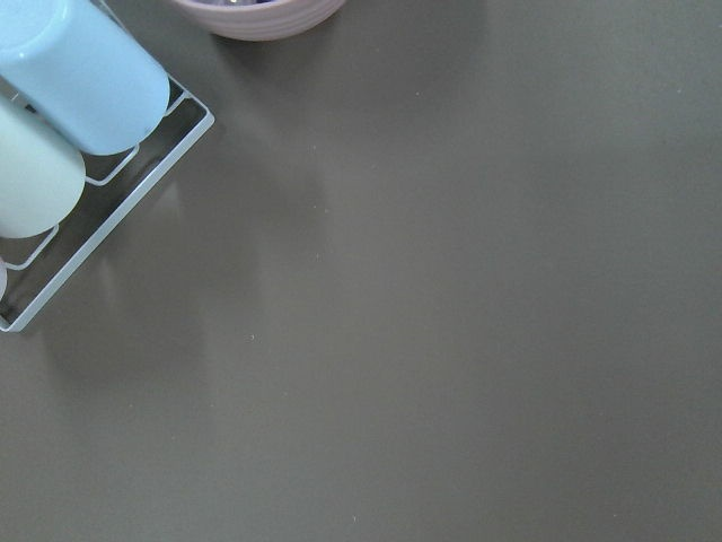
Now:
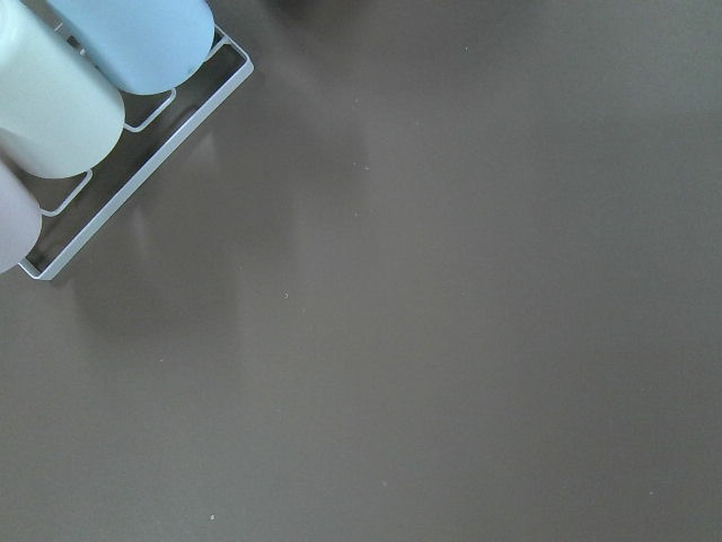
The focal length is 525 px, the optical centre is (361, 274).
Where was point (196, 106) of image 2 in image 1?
[160, 158]
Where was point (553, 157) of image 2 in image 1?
[503, 195]
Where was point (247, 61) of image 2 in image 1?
[208, 114]
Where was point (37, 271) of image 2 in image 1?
[7, 323]
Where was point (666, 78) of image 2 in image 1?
[606, 116]
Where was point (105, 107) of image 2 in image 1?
[65, 169]
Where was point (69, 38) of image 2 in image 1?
[27, 106]
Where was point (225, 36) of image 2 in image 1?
[185, 91]
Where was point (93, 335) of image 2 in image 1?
[63, 385]
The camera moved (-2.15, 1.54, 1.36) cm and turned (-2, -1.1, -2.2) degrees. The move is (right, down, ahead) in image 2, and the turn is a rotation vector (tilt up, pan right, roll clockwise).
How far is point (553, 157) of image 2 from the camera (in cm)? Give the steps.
In image 1: (503, 195)
Lens distortion: small
With the camera's turn undone = (503, 195) rotated by (2, 1.1, 2.2) degrees = (518, 181)
Shift in x = 518 − 553 = -35 px
Pixels from centre = 518 − 361 = 157 px
Depth = (focal length × move right − pixels from centre × move ahead) ÷ shift = (525 × (-2.15) − 157 × 1.36) ÷ (-35) = (-1128.75 − 213.52) ÷ (-35) = -1342.27 ÷ (-35) = 38.4 cm
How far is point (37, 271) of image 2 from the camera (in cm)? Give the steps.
In image 1: (7, 323)
Lens distortion: small
With the camera's turn undone = (7, 323) rotated by (2, 1.1, 2.2) degrees = (21, 291)
Shift in y = 291 − 271 = 20 px
Pixels from centre = 291 − 274 = 17 px
Depth = (focal length × move down − pixels from centre × move ahead) ÷ shift = (525 × 1.54 − 17 × 1.36) ÷ 20 = (808.5 − 23.12) ÷ 20 = 785.38 ÷ 20 = 39.3 cm
